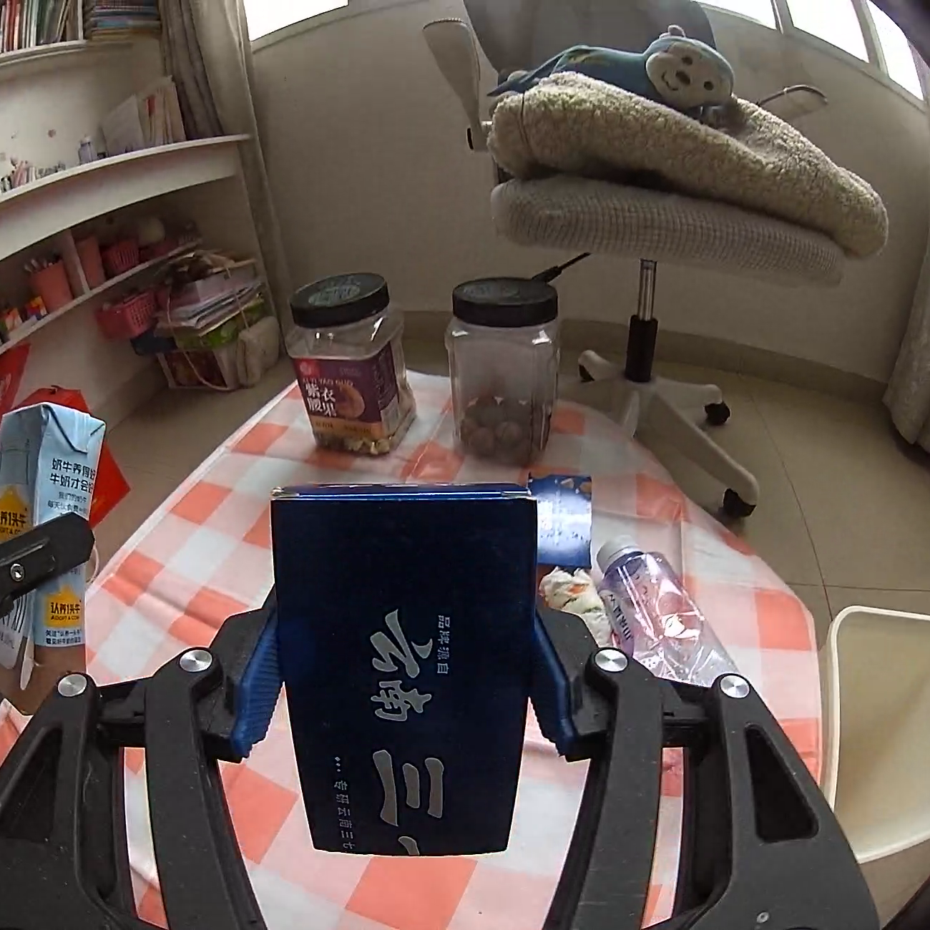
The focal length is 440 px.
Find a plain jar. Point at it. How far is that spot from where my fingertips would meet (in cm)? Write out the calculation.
Where the fingertips would meet: pixel (409, 589), depth ≈ 12.9 cm
Plain jar: pixel (503, 328), depth ≈ 33.6 cm
Ahead = object depth - fingertip depth = 33.6 - 12.9 = 20.7 cm
Right of the fingertips ≈ 7.7 cm
Down from the fingertips ≈ -14.8 cm
Total distance = √(ahead² + right² + down²) = √(20.7² + 7.7² + (-14.8)²) = 26.6 cm
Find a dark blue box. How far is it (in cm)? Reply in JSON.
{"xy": [404, 592], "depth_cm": 8.9}
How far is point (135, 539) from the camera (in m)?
0.396
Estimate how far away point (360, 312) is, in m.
0.362
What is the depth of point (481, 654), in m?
0.088
